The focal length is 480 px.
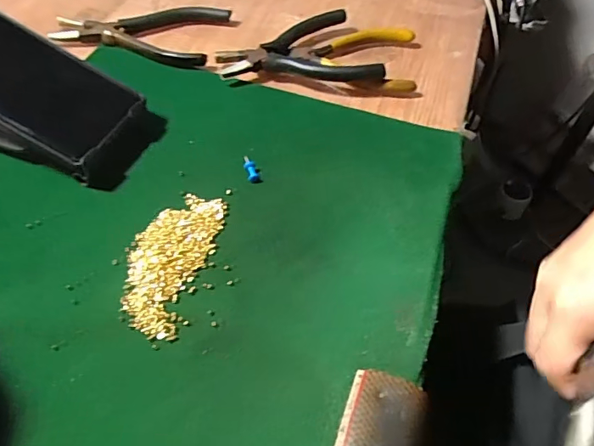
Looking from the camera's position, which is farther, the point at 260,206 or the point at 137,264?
the point at 260,206

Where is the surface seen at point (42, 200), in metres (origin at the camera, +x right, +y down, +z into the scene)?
(-0.162, -0.015, 0.305)

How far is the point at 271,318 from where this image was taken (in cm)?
26.0

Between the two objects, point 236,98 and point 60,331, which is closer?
point 60,331

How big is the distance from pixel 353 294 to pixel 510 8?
0.403m

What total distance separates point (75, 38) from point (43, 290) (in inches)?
9.51

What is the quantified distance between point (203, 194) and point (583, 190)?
1198 mm

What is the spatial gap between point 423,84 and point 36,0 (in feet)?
1.220

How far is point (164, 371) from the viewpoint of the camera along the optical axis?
24.1 centimetres

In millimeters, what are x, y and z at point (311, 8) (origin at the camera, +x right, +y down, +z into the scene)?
(14, -207, 461)

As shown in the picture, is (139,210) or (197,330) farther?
(139,210)

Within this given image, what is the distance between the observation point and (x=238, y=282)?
0.273m

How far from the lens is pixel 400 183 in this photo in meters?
0.323

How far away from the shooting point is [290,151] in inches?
13.33

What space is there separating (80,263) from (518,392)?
0.300 m

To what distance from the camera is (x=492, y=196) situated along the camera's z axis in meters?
1.206

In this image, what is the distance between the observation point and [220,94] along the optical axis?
375 mm

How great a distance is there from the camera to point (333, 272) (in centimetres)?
28.0

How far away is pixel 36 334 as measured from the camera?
0.823 feet

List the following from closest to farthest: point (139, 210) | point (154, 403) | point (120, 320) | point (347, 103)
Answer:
point (154, 403) → point (120, 320) → point (139, 210) → point (347, 103)

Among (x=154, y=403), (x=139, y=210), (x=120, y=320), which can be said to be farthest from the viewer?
(x=139, y=210)

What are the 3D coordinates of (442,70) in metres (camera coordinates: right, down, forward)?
(0.125, -0.131, 0.407)

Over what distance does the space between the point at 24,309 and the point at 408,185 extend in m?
0.242
